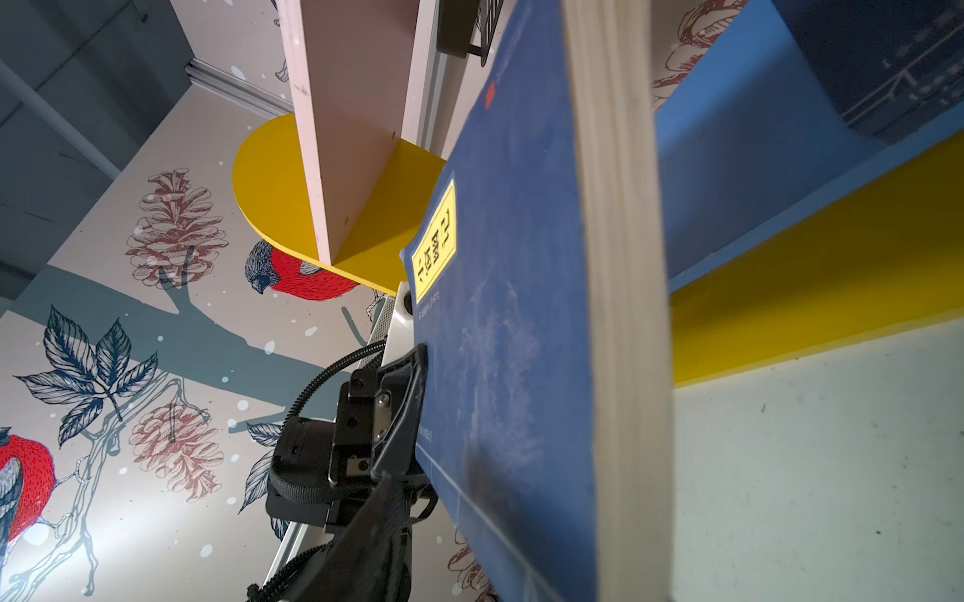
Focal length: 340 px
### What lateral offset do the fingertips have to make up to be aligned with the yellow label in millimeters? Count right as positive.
-15

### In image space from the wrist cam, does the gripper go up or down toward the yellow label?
up

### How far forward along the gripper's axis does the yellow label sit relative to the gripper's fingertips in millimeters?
87

